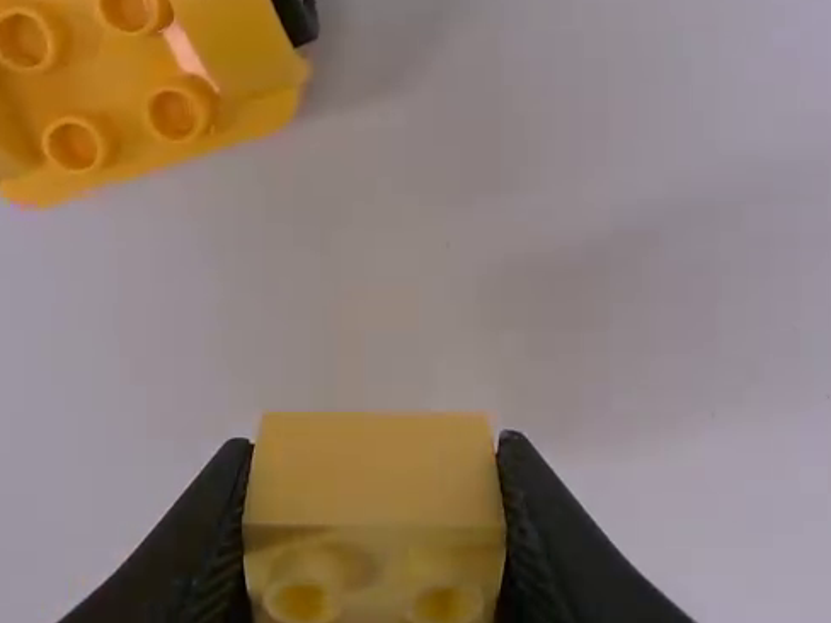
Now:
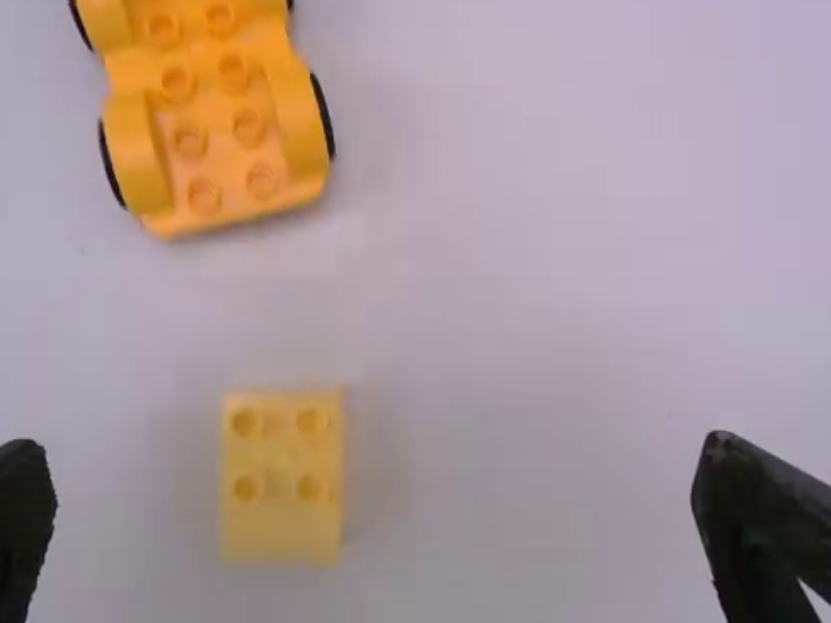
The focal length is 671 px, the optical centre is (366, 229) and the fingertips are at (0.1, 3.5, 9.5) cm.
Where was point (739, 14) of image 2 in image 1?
out of view
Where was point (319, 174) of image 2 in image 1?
[283, 89]
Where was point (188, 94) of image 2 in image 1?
out of view
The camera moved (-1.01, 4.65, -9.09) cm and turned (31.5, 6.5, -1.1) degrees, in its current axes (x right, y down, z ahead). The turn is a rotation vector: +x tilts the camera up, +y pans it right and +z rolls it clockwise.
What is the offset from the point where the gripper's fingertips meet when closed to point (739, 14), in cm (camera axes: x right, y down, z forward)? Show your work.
In image 1: out of view, so can't triangulate
Depth by eye: about 22.6 cm
Right of the camera = (x - centre x) * depth / focal length = (739 - 366) * 22.6 / 671 = 12.6 cm
Down from the camera = (y - centre y) * depth / focal length = (14 - 229) * 22.6 / 671 = -7.2 cm
Offset = (right, down, depth) - fingertips = (12.6, -7.2, 22.6) - (0.1, 3.5, 9.5) = (12.5, -10.7, 13.1) cm
Would closing now pinch that exact spot? no
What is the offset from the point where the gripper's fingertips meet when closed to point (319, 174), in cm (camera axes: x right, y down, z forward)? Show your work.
In image 1: (283, 89)
Lens distortion: small
Corrected for the turn = (283, 89) rotated by (-31.5, -6.5, 1.1) degrees = (197, 468)
Shift in y = 468 - 174 = 294 px
Pixels from centre = 468 - 229 = 239 px
Depth = (focal length * move down - pixels from centre * move ahead) / shift = (671 * 4.65 - 239 * (-9.09)) / 294 = (3120.15 - (-2172.51)) / 294 = 5292.66 / 294 = 18.0 cm
Right of the camera = (x - centre x) * depth / focal length = (319 - 366) * 18.0 / 671 = -1.3 cm
Down from the camera = (y - centre y) * depth / focal length = (174 - 229) * 18.0 / 671 = -1.5 cm
Offset = (right, down, depth) - fingertips = (-1.3, -1.5, 18.0) - (0.1, 3.5, 9.5) = (-1.4, -5.0, 8.5) cm
Would closing now pinch that exact spot? no
